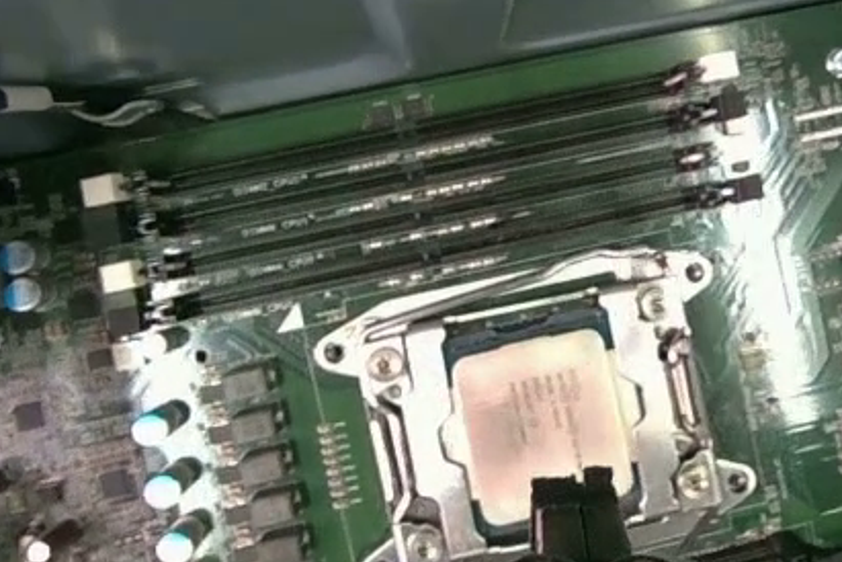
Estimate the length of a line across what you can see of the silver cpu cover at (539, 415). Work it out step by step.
Real size ≈ 8.2 cm
Endpoints: (376, 449), (697, 383)
Size in pixels = √((697 − 376)² + (449 − 383)²) = 328 px
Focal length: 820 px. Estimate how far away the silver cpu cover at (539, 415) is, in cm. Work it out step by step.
Depth = focal length × real size / size in pixels = 820 × 8.2 / 328 = 20.5 cm
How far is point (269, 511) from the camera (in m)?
0.194
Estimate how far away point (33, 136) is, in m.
0.185
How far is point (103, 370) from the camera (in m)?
0.199
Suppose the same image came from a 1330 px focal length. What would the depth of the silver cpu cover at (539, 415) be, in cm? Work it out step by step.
Depth = focal length × real size / size in pixels = 1330 × 8.2 / 328 = 33.2 cm
